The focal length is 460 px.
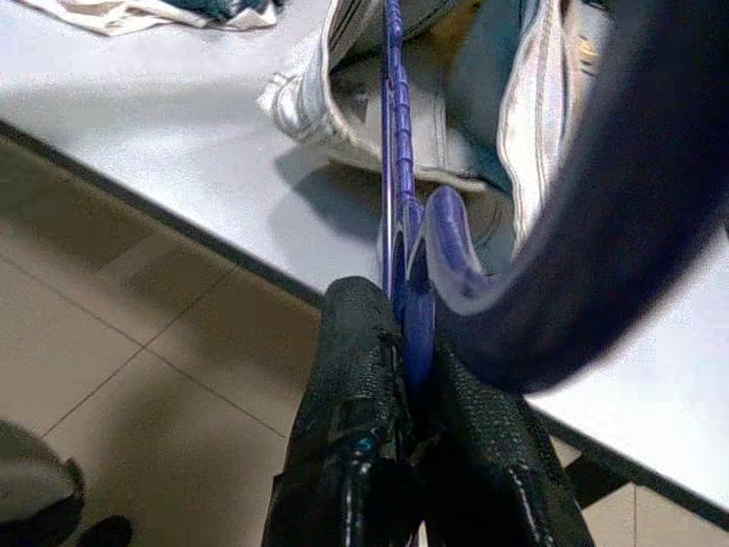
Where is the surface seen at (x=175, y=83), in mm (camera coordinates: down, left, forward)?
(-161, 162, 399)

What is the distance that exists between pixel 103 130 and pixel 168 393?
2.303 feet

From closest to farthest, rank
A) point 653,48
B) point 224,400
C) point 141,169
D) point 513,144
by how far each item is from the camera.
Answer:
point 653,48 < point 513,144 < point 141,169 < point 224,400

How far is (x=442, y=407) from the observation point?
6.3 centimetres

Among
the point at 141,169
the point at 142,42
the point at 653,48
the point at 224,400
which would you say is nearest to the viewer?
the point at 653,48

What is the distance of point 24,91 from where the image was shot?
13.32 inches

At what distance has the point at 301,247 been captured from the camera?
28.7cm

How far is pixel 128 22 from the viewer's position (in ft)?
1.504

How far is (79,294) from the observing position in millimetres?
1015

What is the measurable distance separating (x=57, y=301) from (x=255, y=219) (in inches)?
36.09

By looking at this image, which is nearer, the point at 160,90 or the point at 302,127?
the point at 302,127

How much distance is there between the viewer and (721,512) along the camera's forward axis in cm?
23.1

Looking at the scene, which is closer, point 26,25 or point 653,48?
point 653,48

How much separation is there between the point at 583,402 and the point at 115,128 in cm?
35.7

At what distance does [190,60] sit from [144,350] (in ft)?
2.301

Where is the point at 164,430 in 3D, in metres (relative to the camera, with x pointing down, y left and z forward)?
(0.300, 0.370, 0.858)

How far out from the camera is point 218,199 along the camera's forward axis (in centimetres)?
30.2

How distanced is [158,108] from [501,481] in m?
0.386

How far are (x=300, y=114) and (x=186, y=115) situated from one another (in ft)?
0.538

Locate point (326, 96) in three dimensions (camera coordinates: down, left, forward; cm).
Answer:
(-8.6, 1.8, 22.7)

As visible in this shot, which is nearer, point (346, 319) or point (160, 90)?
point (346, 319)

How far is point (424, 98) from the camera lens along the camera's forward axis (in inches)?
12.76

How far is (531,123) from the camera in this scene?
231 millimetres
